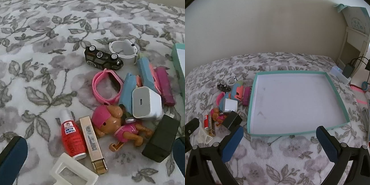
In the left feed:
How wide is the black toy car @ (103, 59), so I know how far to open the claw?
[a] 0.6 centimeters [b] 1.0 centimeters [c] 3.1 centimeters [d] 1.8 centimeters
[c]
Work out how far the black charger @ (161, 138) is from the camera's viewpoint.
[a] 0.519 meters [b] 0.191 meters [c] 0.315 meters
[b]
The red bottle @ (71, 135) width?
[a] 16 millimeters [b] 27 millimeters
[b]
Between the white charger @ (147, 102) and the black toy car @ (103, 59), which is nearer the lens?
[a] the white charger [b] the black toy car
[a]
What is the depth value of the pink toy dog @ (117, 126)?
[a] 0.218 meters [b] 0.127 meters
[a]
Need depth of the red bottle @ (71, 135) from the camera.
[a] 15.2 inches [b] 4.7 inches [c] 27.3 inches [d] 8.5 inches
[d]
